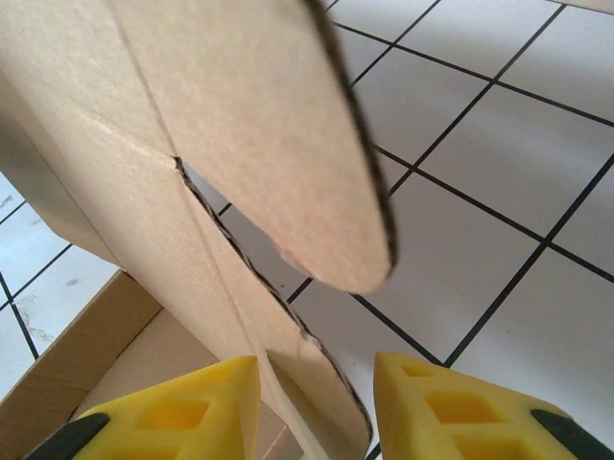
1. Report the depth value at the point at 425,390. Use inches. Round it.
~3 in
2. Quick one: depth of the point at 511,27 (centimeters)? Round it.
~31 cm
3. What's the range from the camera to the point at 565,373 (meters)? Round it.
~0.20 m
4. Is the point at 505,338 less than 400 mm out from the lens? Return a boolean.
true
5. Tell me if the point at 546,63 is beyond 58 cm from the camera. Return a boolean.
false
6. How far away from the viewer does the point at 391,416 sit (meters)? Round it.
~0.07 m
